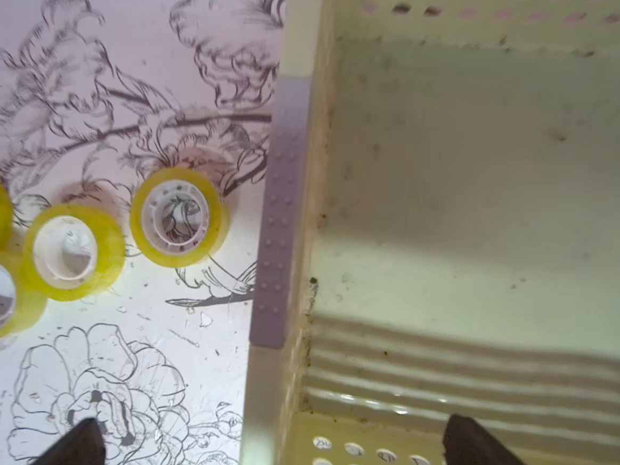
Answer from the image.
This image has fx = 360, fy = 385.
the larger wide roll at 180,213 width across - 1.9 in.
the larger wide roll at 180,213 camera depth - 8.0 in.
